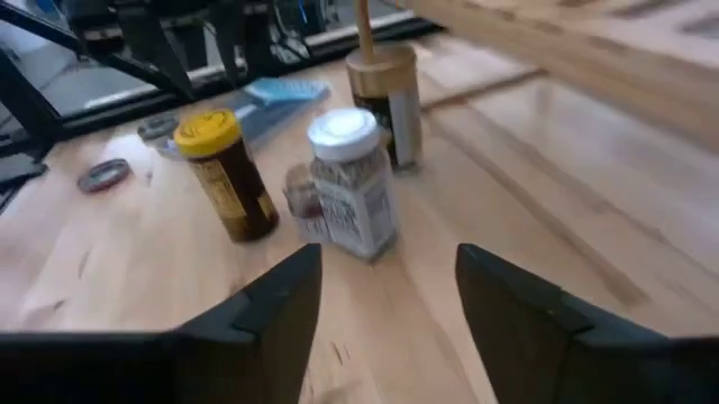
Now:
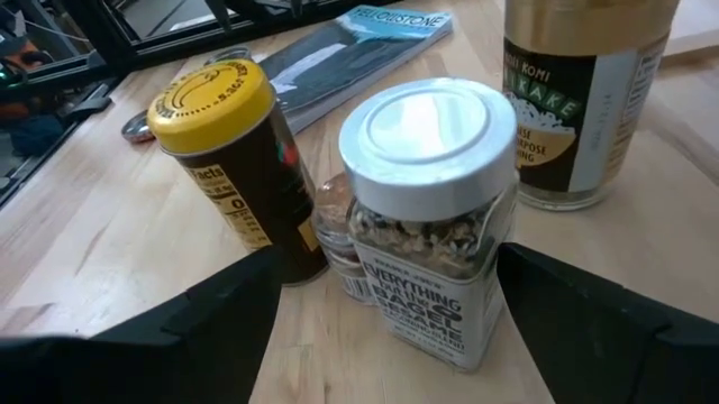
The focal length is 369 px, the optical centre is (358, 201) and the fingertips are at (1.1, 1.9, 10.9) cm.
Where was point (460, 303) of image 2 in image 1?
[353, 204]
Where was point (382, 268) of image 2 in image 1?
[325, 193]
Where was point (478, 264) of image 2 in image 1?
[360, 180]
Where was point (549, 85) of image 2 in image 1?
[374, 110]
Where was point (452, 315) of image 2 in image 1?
[352, 215]
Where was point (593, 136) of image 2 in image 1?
[399, 133]
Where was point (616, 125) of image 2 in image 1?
[408, 127]
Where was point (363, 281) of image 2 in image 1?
[309, 223]
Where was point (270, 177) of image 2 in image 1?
[244, 168]
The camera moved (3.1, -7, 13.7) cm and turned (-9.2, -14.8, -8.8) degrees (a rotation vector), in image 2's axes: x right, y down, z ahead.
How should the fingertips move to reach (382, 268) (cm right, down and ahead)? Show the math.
Same point in image 1: (325, 193)
Lens distortion: small
With the camera's turn undone = (325, 193) rotated by (9.2, 14.8, 8.8) degrees = (427, 135)
Parallax in y = 135 - 268 = -133 px
Pixels from centre = 135 - 201 = -66 px
Depth = (focal length * move down - pixels from centre * move ahead) / parallax = (369 * (-7) - (-66) * 13.7) / (-133) = (-2583 - (-904.2)) / (-133) = -1678.8 / (-133) = 12.6 cm
Right of the camera = (x - centre x) * depth / focal length = (382 - 358) * 12.6 / 369 = 0.8 cm
Down from the camera = (y - centre y) * depth / focal length = (268 - 201) * 12.6 / 369 = 2.3 cm
Offset = (right, down, depth) - fingertips = (0.8, 2.3, 12.6) - (1.1, 1.9, 10.9) = (-0.3, 0.4, 1.7) cm
Between the fingers? maybe
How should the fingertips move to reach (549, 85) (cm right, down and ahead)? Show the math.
Same point in image 1: (374, 110)
Lens distortion: small
With the camera's turn undone = (374, 110) rotated by (9.2, 14.8, 8.8) degrees = (497, 49)
Parallax in x = 497 - 549 = -52 px
Pixels from centre = 497 - 358 = 139 px
Depth = (focal length * move right - pixels from centre * move ahead) / parallax = (369 * 3.1 - 139 * 13.7) / (-52) = (1143.9 - 1904.3) / (-52) = -760.4 / (-52) = 14.6 cm
Right of the camera = (x - centre x) * depth / focal length = (549 - 358) * 14.6 / 369 = 7.6 cm
Down from the camera = (y - centre y) * depth / focal length = (85 - 201) * 14.6 / 369 = -4.6 cm
Offset = (right, down, depth) - fingertips = (7.6, -4.6, 14.6) - (1.1, 1.9, 10.9) = (6.5, -6.5, 3.7) cm
Between the fingers? no
